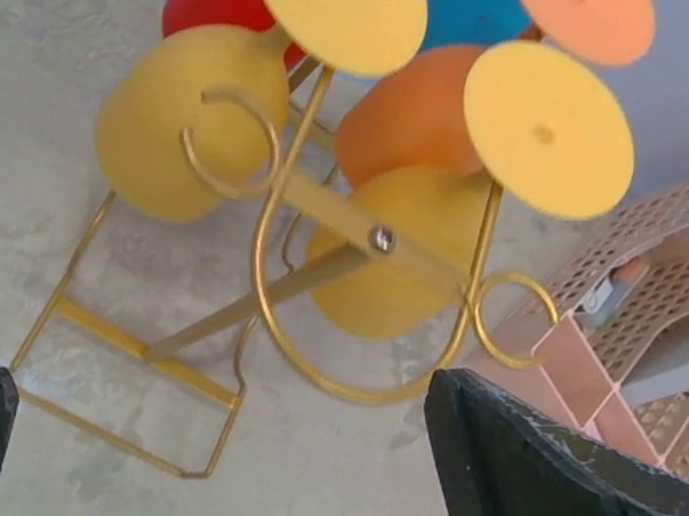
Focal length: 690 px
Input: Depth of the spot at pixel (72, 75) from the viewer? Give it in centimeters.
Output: In camera coordinates, the spot at pixel (72, 75) has a depth of 52.8 cm.
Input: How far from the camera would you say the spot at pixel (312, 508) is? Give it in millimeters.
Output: The distance from the camera to the spot at pixel (312, 508) is 547 mm.
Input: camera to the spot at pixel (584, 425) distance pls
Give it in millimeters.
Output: Measured from the camera, the spot at pixel (584, 425) is 612 mm away.
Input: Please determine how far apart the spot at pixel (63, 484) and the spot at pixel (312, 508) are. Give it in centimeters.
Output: The straight-line distance between the spot at pixel (63, 484) and the spot at pixel (312, 508) is 19.7 cm.
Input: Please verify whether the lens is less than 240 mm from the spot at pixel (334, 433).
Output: no
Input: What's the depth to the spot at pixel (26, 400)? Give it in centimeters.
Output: From the lens, the spot at pixel (26, 400) is about 45.1 cm away.
